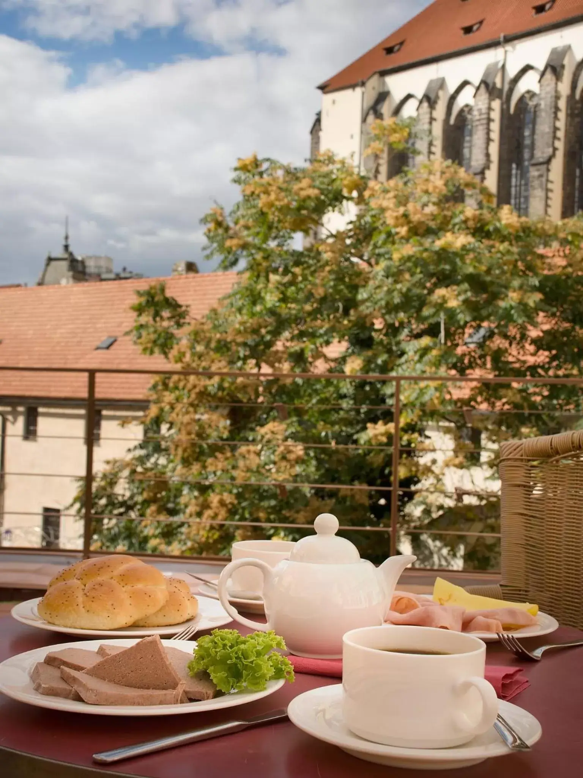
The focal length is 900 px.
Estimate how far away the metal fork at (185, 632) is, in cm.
94.4
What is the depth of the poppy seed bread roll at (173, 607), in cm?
98.9
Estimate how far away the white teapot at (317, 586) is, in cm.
88.1
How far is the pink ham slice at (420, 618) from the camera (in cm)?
94.5
